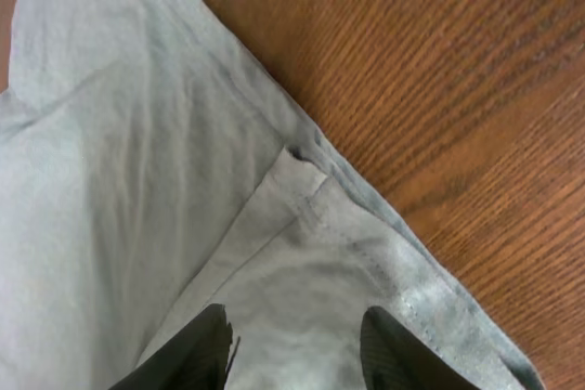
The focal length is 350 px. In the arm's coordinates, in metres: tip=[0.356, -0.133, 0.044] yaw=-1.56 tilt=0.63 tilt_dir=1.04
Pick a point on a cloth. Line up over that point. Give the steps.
Cloth: pixel (156, 212)
Where the gripper would land: (364, 269)
Offset right in the picture: about -0.128 m
Offset up in the picture: about 0.009 m
Picture right, in the arm's axes = (cos(yaw), sin(yaw)) = (cos(-1.56), sin(-1.56)) = (0.011, -1.000)
Picture up, in the arm's axes = (-sin(yaw), cos(yaw)) = (1.000, 0.011)
Move = offset right * picture right + offset up * picture up = -0.128 * (0.011, -1.000) + 0.009 * (1.000, 0.011) = (0.008, 0.128) m
Goal = tip + move = (0.356, -0.133) + (0.008, 0.128) = (0.364, -0.005) m
Distance to move = sqrt(0.008^2 + 0.128^2) = 0.128 m
Already lined up (within 0.02 m)? 0.128 >= 0.02, so no
